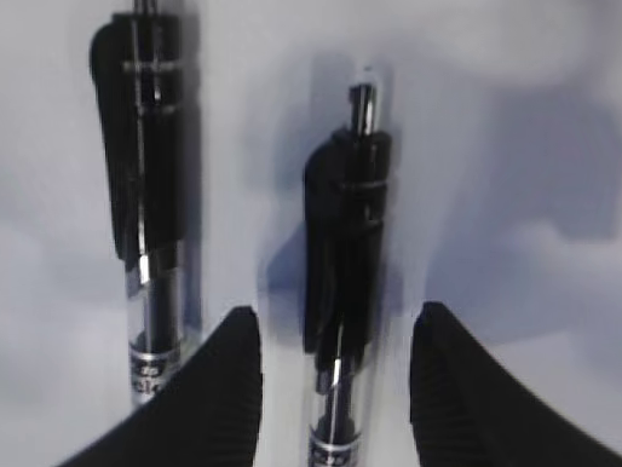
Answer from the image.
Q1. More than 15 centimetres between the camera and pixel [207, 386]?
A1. No

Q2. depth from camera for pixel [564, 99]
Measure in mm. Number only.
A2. 106

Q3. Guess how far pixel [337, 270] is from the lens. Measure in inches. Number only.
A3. 4.6

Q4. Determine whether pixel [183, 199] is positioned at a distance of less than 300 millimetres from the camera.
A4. Yes

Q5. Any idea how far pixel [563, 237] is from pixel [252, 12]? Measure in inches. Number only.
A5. 2.9

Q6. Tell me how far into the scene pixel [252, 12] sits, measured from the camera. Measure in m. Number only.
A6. 0.107

